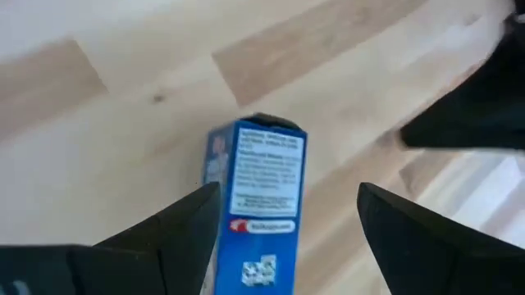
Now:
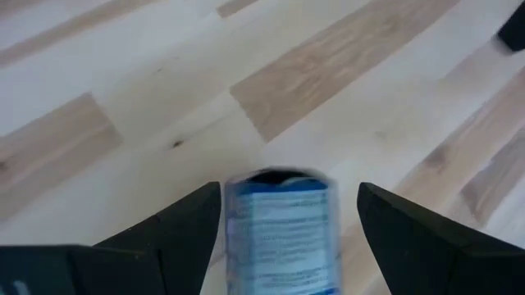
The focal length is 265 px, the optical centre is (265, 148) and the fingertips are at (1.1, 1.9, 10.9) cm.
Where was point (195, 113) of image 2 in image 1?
[178, 72]
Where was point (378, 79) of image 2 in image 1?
[346, 63]
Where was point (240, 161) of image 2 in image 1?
[219, 117]
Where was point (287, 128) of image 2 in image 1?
[261, 96]
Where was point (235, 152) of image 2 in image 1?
[213, 111]
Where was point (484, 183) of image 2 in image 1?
[420, 166]
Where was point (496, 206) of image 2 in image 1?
[427, 184]
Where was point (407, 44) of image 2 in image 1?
[375, 36]
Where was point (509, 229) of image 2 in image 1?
[433, 204]
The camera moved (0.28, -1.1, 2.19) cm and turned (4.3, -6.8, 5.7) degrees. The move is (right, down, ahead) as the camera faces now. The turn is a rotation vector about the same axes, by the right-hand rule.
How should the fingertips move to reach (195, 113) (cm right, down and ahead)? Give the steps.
Match in image 1: (178, 72)
Lens distortion: small
With the camera's turn undone = (178, 72) rotated by (-4.3, 6.8, -5.7) degrees = (207, 102)
Disparity in x = 207 - 195 = 12 px
Pixels from centre = 207 - 265 = -58 px
Depth = (focal length × move right - pixels from centre × move ahead) / disparity = (265 × 0.28 - (-58) × 2.19) / 12 = (74.2 - (-127.02)) / 12 = 201.22 / 12 = 16.8 cm
Right of the camera = (x - centre x) × depth / focal length = (195 - 265) × 16.8 / 265 = -4.4 cm
Down from the camera = (y - centre y) × depth / focal length = (113 - 148) × 16.8 / 265 = -2.2 cm
From the fingertips = (right, down, depth) - fingertips = (-4.4, -2.2, 16.8) - (1.1, 1.9, 10.9) = (-5.5, -4.1, 5.9) cm
Between the fingers? no
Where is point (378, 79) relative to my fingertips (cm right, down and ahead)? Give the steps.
Match in image 1: (346, 63)
Lens distortion: small
With the camera's turn undone = (346, 63) rotated by (-4.3, 6.8, -5.7) degrees = (371, 72)
Disparity in x = 371 - 378 = -7 px, too small to triangulate
Estimated depth ≈ 21.2 cm
Right of the camera = (x - centre x) × depth / focal length = (378 - 265) × 21.2 / 265 = 9.0 cm
Down from the camera = (y - centre y) × depth / focal length = (79 - 148) × 21.2 / 265 = -5.5 cm
From the fingertips = (right, down, depth) - fingertips = (9.0, -5.5, 21.2) - (1.1, 1.9, 10.9) = (7.9, -7.4, 10.3) cm
Between the fingers? no
